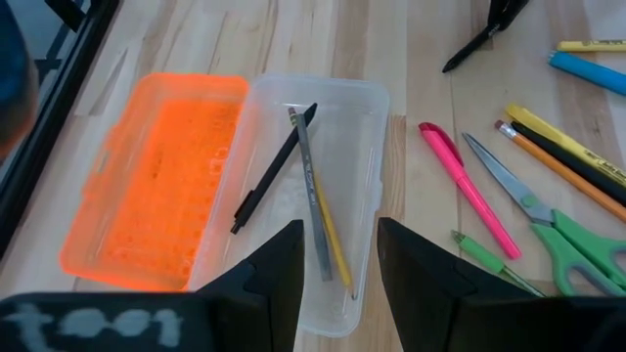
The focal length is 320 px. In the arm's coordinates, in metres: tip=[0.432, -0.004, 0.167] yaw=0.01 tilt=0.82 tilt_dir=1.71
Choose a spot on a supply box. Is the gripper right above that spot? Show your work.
Supply box: pixel (334, 186)
Spot straight below the gripper: (357, 290)
Gap right in the image ≈ -0.017 m
Gap up in the image ≈ 0.093 m
Image right, in the arm's axes = (cos(yaw), sin(yaw)) = (cos(0.01), sin(0.01)) = (1.000, 0.010)
Image up, in the arm's axes = (-sin(yaw), cos(yaw)) = (-0.010, 1.000)
Move = gap right · image right + gap up · image up = -0.017 · (1.000, 0.010) + 0.093 · (-0.010, 1.000) = (-0.018, 0.093) m
New position = tip + move = (0.432, -0.004) + (-0.018, 0.093) = (0.414, 0.089) m
Length of the move = √((-0.018)² + 0.093²) = 0.095 m
Lined up (within 0.02 m)? 0.095 ≥ 0.02, so no
